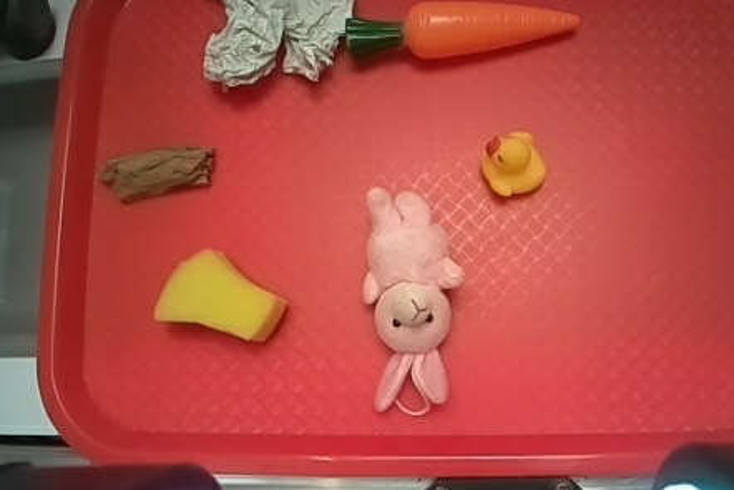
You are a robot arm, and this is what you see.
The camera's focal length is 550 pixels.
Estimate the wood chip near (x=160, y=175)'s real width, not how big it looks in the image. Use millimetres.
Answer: 24 millimetres.
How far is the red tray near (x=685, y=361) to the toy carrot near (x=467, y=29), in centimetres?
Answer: 20.9 centimetres.
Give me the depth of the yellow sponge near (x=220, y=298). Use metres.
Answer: 0.264 metres.
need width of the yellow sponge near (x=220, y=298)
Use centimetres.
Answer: 3.4 centimetres.
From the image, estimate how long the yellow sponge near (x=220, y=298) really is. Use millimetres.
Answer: 59 millimetres.
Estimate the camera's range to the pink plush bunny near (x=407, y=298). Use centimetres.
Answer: 25.5 centimetres.
